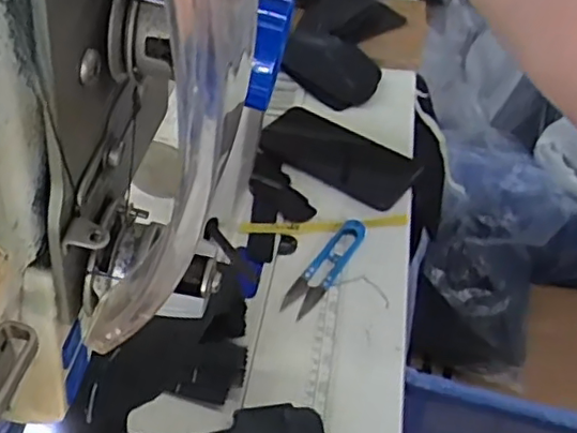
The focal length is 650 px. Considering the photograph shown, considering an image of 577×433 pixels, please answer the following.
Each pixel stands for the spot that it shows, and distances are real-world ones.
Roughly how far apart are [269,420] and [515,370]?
534 millimetres

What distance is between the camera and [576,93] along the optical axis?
431mm

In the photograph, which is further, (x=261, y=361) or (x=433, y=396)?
(x=433, y=396)

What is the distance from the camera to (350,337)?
51.6cm

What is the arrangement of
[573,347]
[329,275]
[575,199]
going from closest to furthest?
[329,275], [575,199], [573,347]

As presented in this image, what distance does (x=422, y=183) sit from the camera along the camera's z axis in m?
0.635

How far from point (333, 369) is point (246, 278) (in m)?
0.108

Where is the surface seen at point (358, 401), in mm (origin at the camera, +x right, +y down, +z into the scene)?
(51, 136, 482)

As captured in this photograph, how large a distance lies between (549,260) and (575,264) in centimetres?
3.6

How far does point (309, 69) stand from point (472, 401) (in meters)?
0.395

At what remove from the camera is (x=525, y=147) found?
0.940 m

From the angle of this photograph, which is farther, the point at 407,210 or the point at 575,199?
the point at 575,199

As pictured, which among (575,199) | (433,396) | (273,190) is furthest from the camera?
(575,199)

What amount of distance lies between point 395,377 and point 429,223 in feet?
0.651

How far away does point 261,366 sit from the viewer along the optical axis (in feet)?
1.612

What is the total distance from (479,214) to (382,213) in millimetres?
294

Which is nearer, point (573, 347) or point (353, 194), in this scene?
point (353, 194)

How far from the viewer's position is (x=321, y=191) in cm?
62.6

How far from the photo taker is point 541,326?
3.218 feet

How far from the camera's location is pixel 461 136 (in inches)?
37.34

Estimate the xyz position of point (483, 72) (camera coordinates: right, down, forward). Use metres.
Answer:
(0.326, -0.241, 1.097)

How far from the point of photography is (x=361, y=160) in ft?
2.129

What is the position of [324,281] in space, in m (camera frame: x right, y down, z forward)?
(0.031, 0.054, 0.549)
